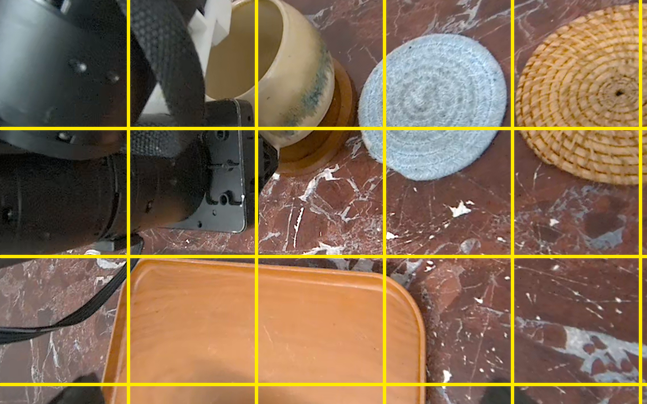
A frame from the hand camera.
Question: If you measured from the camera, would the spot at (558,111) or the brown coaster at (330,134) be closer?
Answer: the spot at (558,111)

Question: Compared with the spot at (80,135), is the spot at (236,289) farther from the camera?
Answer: yes

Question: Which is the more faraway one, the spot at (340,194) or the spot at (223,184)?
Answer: the spot at (340,194)

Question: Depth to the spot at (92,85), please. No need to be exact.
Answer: ~100 mm

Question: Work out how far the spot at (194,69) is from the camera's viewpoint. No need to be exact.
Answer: ~112 mm

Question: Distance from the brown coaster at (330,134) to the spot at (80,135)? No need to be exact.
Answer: ~226 mm

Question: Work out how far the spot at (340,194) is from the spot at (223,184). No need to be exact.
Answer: ~133 mm

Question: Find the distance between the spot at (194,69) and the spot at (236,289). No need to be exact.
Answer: ~250 mm

